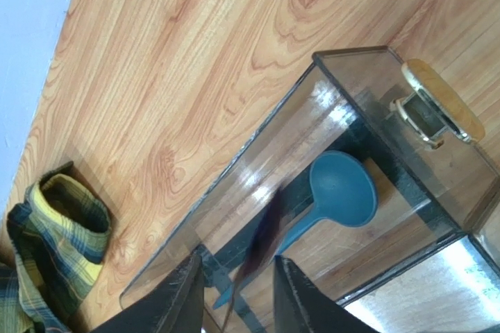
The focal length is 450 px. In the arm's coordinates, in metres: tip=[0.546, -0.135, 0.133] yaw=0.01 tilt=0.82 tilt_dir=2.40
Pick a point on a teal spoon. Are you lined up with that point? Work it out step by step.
Teal spoon: at (341, 189)
Where the gripper would land if it went straight down: (355, 195)
Offset right in the picture ≈ -0.008 m
Offset up in the picture ≈ 0.001 m
Picture right, in the arm's axes = (cos(yaw), sin(yaw)) = (cos(0.01), sin(0.01)) = (1.000, 0.010)
Picture up, in the arm's axes = (-sin(yaw), cos(yaw)) = (-0.010, 1.000)
Move = offset right · picture right + offset up · picture up = -0.008 · (1.000, 0.010) + 0.001 · (-0.010, 1.000) = (-0.008, 0.001) m
Goal = tip + move = (0.546, -0.135) + (-0.008, 0.001) = (0.538, -0.134) m
Distance to move = √((-0.008)² + 0.001²) = 0.008 m
Lined up (within 0.02 m)? 0.008 < 0.02, so yes
